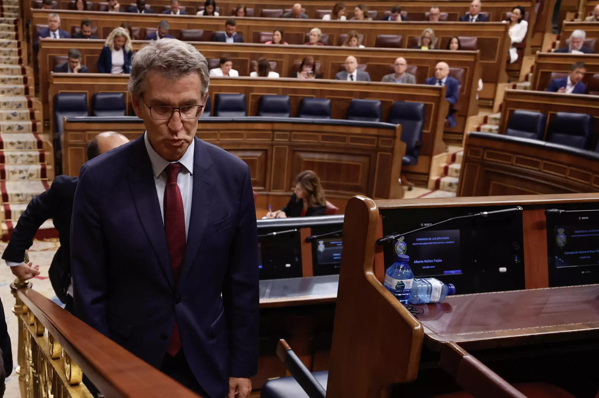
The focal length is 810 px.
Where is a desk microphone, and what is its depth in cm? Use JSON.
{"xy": [469, 215], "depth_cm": 257.0}
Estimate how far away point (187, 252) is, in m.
2.14
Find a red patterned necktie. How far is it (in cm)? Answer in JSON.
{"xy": [175, 238], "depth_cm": 215.8}
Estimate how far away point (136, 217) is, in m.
2.13
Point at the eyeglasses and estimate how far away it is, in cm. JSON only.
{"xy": [171, 110], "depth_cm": 208.7}
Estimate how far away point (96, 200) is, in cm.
211.7
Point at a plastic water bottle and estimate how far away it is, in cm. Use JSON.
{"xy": [399, 278], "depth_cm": 234.2}
